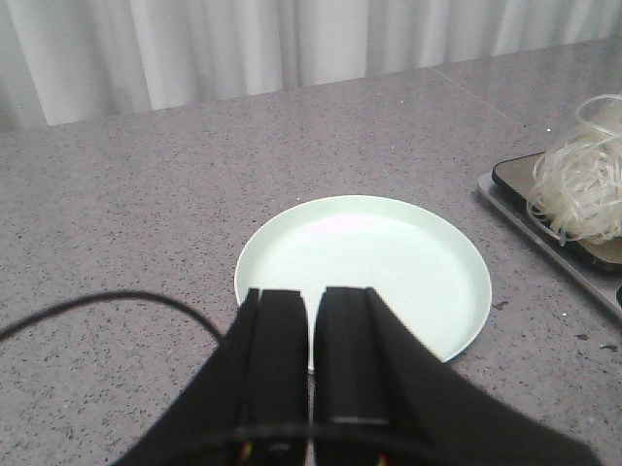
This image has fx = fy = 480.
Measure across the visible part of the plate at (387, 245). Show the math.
Actual size: about 18.3 cm
Edge pixels: (239, 256), (491, 290)
Size in the image = sqrt((491 - 239)^2 + (290 - 256)^2) = 254 px
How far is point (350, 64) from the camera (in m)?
0.676
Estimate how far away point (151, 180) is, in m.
0.488
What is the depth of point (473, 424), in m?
0.065
